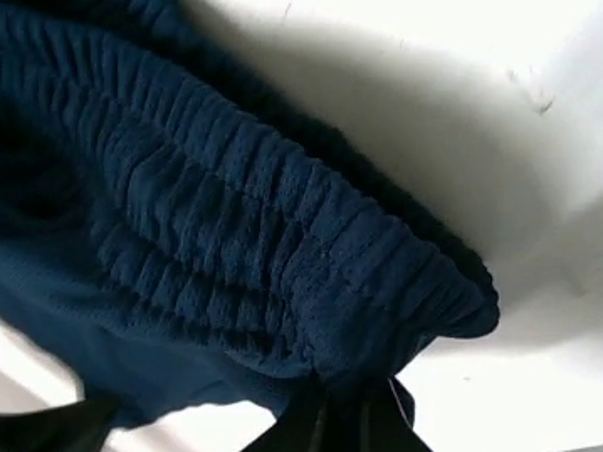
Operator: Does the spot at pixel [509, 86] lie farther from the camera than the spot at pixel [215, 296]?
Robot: no
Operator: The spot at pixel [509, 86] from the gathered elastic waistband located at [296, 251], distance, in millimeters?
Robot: 60 millimetres
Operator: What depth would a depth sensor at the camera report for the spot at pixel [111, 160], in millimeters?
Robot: 169 millimetres
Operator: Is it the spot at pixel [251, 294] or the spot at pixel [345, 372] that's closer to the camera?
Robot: the spot at pixel [345, 372]
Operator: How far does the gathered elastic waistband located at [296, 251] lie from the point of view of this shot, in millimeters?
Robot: 148 millimetres
